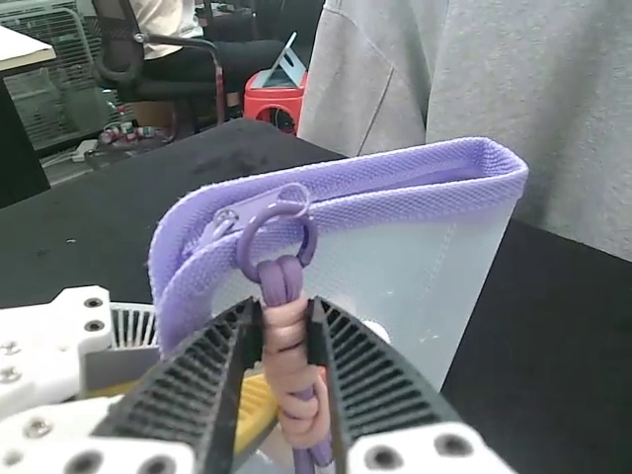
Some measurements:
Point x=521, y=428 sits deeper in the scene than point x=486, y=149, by 0.110 m.
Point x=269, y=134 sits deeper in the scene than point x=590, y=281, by 0.244 m.
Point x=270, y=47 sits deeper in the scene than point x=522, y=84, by 1.157 m.
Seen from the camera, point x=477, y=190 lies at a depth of 0.148 m.
